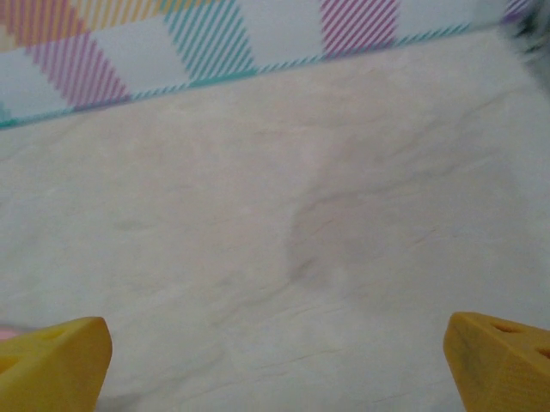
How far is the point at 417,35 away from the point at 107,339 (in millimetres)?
456

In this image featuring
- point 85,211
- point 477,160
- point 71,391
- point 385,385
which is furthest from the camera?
point 85,211

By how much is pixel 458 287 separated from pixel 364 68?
0.258 metres

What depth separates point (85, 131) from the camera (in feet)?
1.349

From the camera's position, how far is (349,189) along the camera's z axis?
11.78 inches

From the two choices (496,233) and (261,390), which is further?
(496,233)

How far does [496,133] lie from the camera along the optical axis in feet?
0.989

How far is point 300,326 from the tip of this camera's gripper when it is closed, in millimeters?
162

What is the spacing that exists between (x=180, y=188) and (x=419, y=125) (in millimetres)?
241

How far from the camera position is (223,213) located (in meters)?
0.310

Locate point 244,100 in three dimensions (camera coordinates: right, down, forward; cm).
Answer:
(-3.0, -12.2, 38.7)

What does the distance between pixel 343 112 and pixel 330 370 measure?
0.244 meters

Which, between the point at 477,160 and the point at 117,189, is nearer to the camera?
the point at 477,160

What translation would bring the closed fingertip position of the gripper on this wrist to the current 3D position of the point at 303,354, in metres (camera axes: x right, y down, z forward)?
(0.021, 0.068, 0.142)

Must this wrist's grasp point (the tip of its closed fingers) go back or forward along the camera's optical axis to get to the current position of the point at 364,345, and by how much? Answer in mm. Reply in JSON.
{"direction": "forward", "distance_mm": 138}

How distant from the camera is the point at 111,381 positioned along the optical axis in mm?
249

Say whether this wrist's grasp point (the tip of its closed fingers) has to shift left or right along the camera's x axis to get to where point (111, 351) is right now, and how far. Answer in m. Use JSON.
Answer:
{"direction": "left", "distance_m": 0.047}

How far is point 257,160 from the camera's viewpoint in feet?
1.102

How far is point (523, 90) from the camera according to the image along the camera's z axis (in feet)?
1.053

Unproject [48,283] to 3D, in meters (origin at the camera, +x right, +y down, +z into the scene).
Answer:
(-0.203, 0.070, 0.306)

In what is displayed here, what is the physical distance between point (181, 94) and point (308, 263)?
272 mm

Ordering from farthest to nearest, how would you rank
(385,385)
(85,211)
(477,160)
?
(85,211), (477,160), (385,385)

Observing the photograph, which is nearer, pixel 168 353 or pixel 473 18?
pixel 168 353

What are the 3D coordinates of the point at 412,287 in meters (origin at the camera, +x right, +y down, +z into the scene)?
(0.103, 0.059, 0.245)

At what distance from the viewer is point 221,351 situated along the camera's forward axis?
9.70 inches

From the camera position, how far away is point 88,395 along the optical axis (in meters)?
0.084

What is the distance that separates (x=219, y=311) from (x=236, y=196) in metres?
0.107
